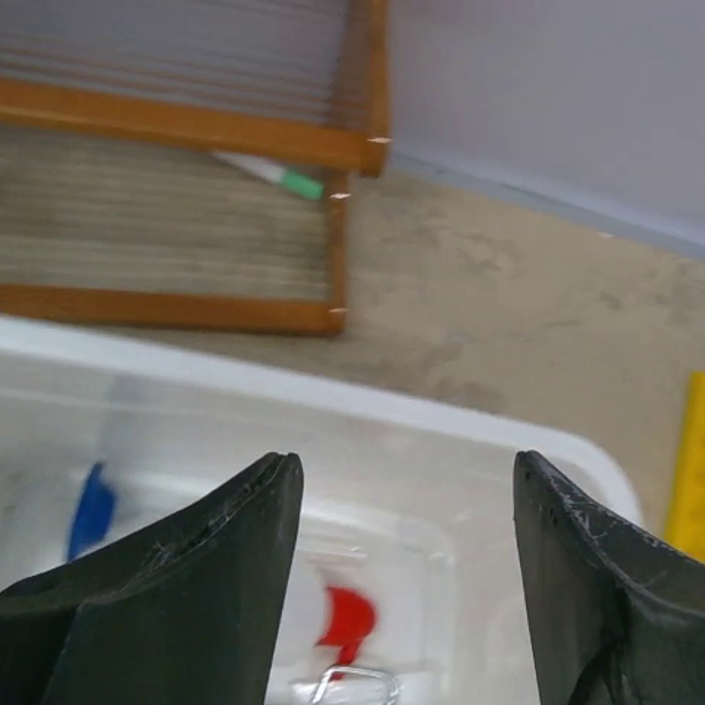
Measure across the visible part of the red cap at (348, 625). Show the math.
Actual span ≈ 4.5 cm
Opposite edges: (342, 664), (354, 590)
Span in the image = sqrt((354 - 342)^2 + (664 - 590)^2) = 75 px
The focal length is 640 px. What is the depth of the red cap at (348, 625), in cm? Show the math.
Depth = focal length * actual span / span in the image = 640 * 4.5 / 75 = 38.4 cm
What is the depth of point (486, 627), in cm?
39.5
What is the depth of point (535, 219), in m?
0.566
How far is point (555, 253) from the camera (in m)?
0.561
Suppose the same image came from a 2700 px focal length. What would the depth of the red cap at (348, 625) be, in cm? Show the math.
Depth = focal length * actual span / span in the image = 2700 * 4.5 / 75 = 162.0 cm
